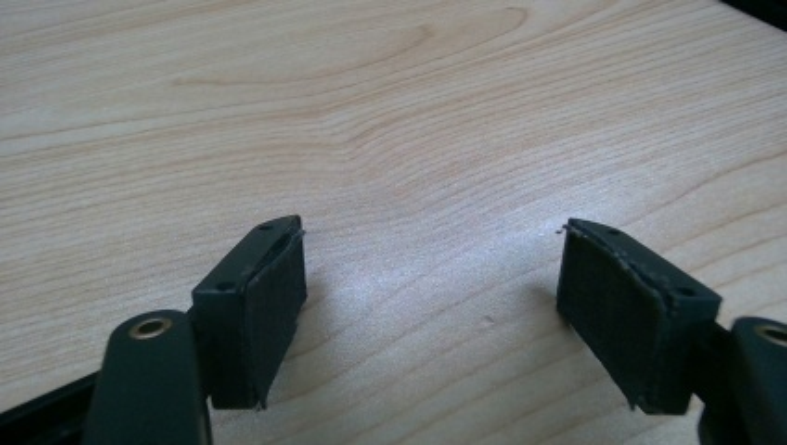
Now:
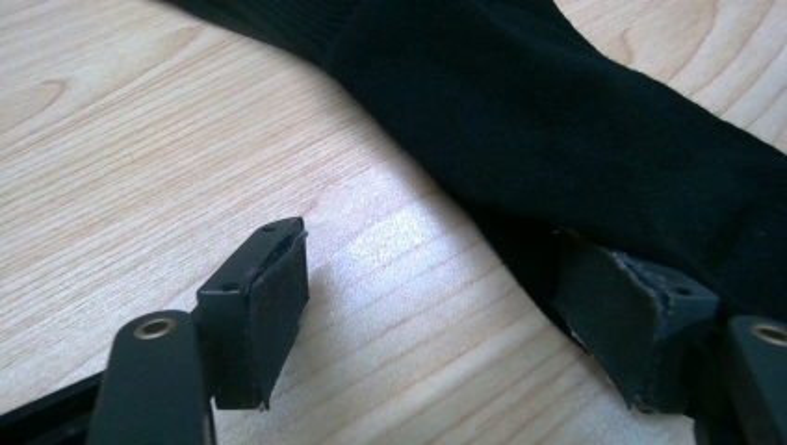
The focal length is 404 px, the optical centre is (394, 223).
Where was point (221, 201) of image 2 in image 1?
[703, 127]
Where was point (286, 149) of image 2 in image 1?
[748, 97]
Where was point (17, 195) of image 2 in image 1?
[521, 87]
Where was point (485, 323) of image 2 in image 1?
moved
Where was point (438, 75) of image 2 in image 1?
out of view
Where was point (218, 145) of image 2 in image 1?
[681, 83]
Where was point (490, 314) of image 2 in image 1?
moved
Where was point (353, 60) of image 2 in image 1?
out of view
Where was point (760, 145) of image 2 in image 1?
out of view
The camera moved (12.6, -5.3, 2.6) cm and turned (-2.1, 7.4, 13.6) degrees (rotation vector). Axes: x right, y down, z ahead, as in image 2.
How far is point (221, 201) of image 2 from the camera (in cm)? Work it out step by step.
Same point in image 1: (703, 127)
Lens distortion: small
With the camera's turn undone = (703, 127) rotated by (2.1, -7.4, -13.6) degrees = (601, 60)
Shift in x = 601 - 221 = 380 px
Pixels from centre = 601 - 394 = 207 px
Depth = (focal length * move right - pixels from centre * move ahead) / shift = (404 * 12.6 - 207 * 2.6) / 380 = (5090.4 - 538.2) / 380 = 4552.2 / 380 = 12.0 cm
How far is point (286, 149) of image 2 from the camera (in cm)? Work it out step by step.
Same point in image 1: (748, 97)
Lens distortion: small
With the camera's turn undone = (748, 97) rotated by (2.1, -7.4, -13.6) degrees = (633, 25)
Shift in x = 633 - 286 = 347 px
Pixels from centre = 633 - 394 = 239 px
Depth = (focal length * move right - pixels from centre * move ahead) / shift = (404 * 12.6 - 239 * 2.6) / 347 = (5090.4 - 621.4) / 347 = 4469 / 347 = 12.9 cm
